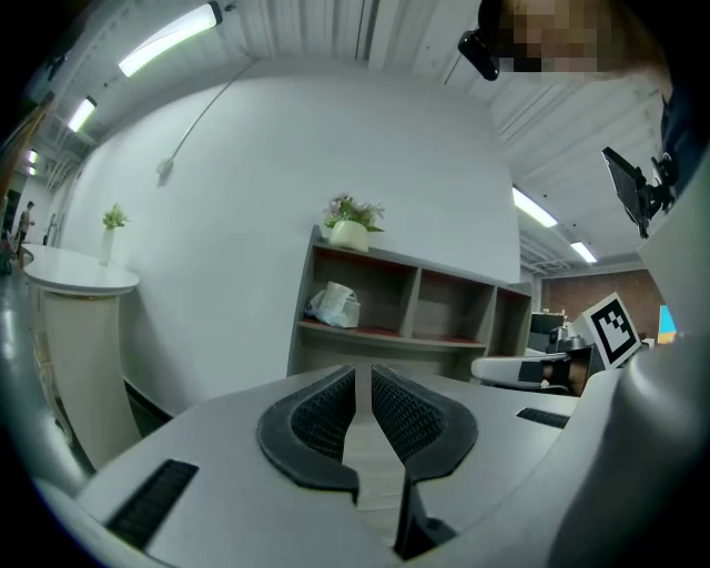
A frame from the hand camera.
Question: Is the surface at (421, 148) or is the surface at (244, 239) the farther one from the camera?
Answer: the surface at (421, 148)

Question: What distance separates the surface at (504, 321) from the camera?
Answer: 61.6 centimeters

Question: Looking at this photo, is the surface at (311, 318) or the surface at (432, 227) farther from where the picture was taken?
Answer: the surface at (432, 227)

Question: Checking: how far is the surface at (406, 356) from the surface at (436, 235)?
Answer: 48.1 centimeters

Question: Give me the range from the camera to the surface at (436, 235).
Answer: 61.9 centimeters

